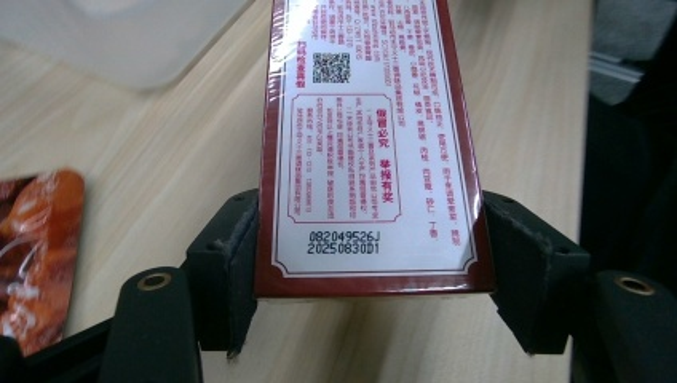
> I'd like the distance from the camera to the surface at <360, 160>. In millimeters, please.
87 millimeters
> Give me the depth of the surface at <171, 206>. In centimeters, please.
15.8 centimeters
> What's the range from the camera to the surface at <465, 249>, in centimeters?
8.0 centimeters
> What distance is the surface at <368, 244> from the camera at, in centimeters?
7.9 centimeters
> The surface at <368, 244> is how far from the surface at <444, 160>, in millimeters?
30 millimeters
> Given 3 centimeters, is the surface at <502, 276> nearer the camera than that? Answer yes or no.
No
